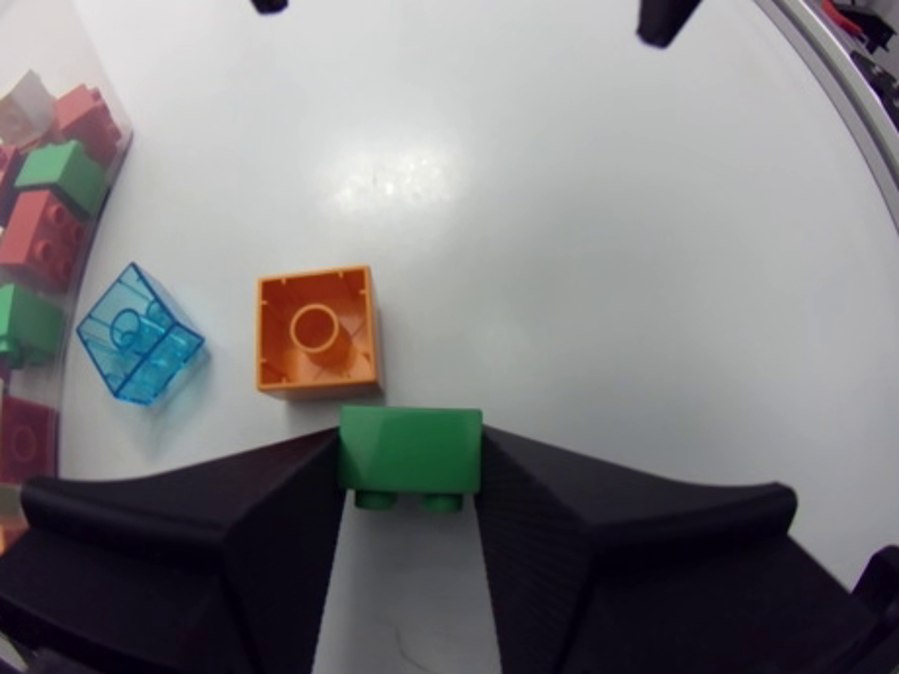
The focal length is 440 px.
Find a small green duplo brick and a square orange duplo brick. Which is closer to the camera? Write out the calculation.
Small green duplo brick: at (411, 448), depth ≈ 9.5 cm
Square orange duplo brick: at (321, 335), depth ≈ 12.0 cm
Compare the depths: 9.5 < 12.0
Closer: small green duplo brick
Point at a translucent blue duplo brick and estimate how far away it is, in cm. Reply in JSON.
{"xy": [137, 337], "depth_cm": 11.8}
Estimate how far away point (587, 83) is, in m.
0.167
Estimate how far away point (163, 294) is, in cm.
12.6
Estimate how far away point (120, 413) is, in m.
0.131
